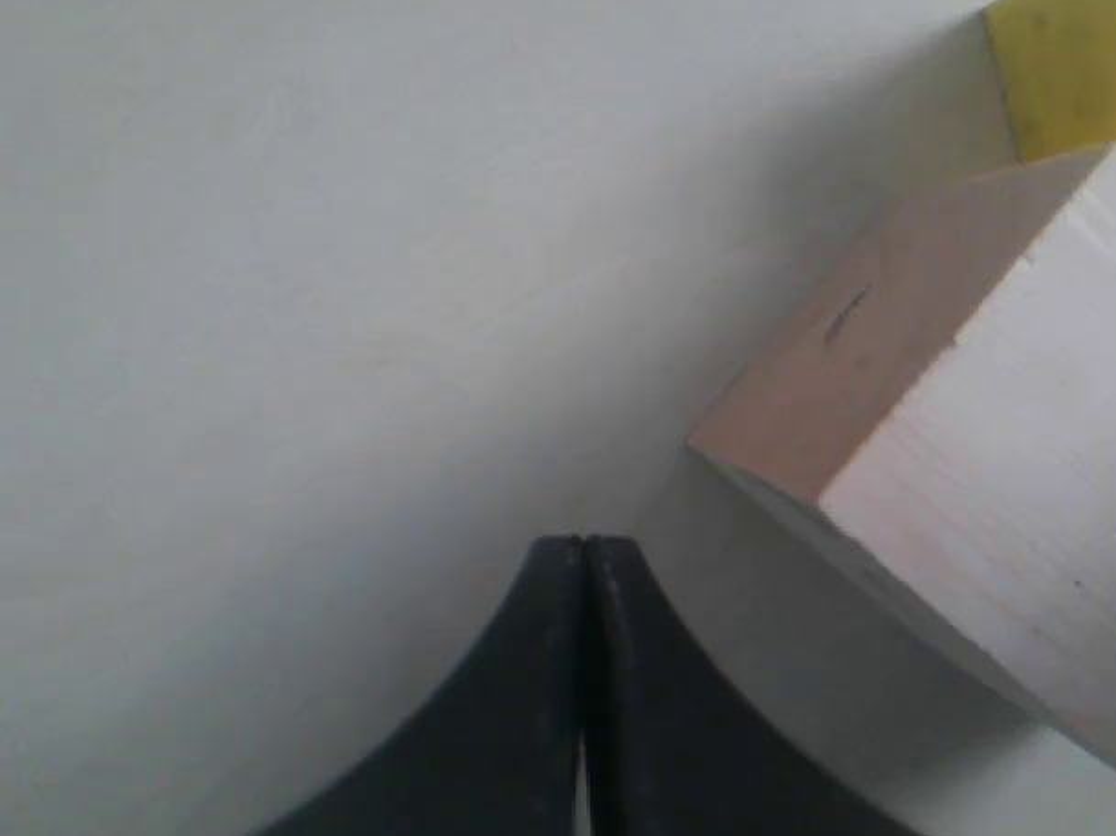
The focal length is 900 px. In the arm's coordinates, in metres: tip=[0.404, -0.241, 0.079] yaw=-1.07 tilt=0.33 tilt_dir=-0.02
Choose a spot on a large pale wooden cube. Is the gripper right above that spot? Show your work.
Large pale wooden cube: pixel (955, 422)
Going straight down, the gripper lands at: (521, 468)
Error right in the picture ≈ 0.063 m
Error up in the picture ≈ 0.021 m
Picture right, in the arm's axes = (cos(yaw), sin(yaw)) = (cos(-1.07), sin(-1.07)) = (0.480, -0.877)
Picture up, in the arm's axes = (-sin(yaw), cos(yaw)) = (0.877, 0.480)
Move = error right * picture right + error up * picture up = 0.063 * (0.480, -0.877) + 0.021 * (0.877, 0.480) = (0.049, -0.045) m
Goal = tip + move = (0.404, -0.241) + (0.049, -0.045) = (0.453, -0.286) m
Length of the move = sqrt(0.049^2 + (-0.045)^2) = 0.067 m
Lined up (within 0.02 m)? 0.067 >= 0.02, so no
